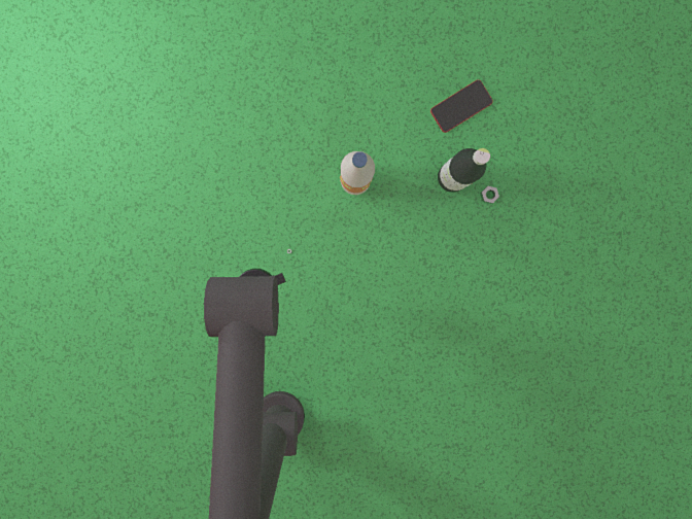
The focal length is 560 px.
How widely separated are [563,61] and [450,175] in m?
0.469

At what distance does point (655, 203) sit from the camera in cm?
143.0

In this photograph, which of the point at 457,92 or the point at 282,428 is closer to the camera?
the point at 282,428

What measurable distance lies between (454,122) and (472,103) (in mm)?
64

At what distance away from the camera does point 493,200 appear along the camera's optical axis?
1405 millimetres

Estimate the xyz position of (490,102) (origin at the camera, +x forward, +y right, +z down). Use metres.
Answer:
(1.416, 0.365, -0.397)

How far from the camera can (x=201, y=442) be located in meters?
1.419

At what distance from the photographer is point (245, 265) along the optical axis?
1.419m

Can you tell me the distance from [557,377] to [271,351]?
0.732 metres

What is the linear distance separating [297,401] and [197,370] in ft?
0.876

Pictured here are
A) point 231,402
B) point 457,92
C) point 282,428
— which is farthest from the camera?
point 457,92

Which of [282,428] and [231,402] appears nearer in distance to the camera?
[231,402]

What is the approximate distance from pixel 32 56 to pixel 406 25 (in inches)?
37.38

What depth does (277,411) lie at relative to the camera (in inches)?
52.27

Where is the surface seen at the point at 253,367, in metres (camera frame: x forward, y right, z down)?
(0.842, -0.139, 0.162)

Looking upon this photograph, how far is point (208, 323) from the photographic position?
0.854 meters

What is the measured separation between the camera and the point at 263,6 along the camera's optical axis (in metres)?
1.417

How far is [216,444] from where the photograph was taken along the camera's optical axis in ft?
2.656

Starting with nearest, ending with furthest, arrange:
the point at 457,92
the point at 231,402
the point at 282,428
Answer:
the point at 231,402 → the point at 282,428 → the point at 457,92

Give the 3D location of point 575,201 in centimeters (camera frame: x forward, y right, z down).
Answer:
(142.8, 58.3, -14.8)

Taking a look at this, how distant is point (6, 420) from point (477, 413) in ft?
3.919

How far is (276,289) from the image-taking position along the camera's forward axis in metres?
0.913
